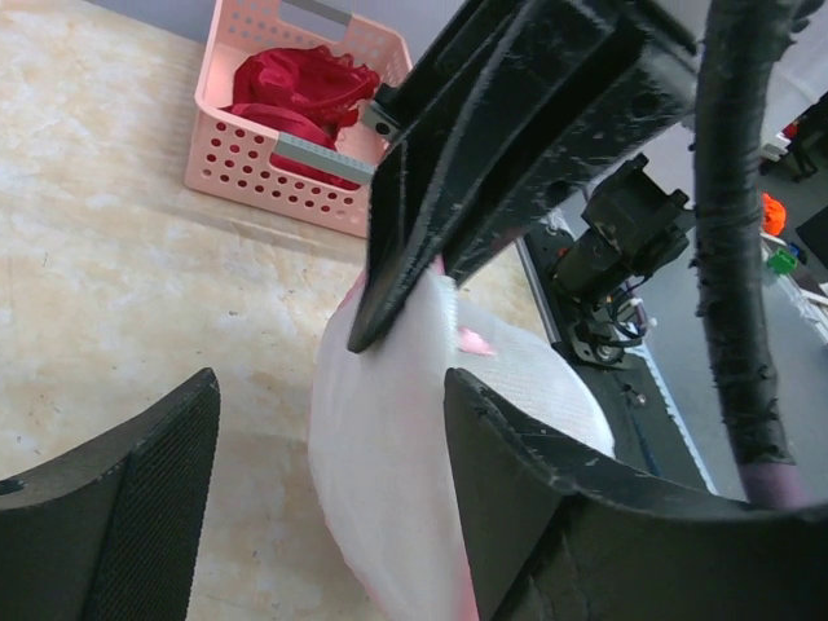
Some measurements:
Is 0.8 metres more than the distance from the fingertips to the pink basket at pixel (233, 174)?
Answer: yep
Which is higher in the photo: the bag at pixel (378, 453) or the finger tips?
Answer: the finger tips
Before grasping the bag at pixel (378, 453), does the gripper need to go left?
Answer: nope
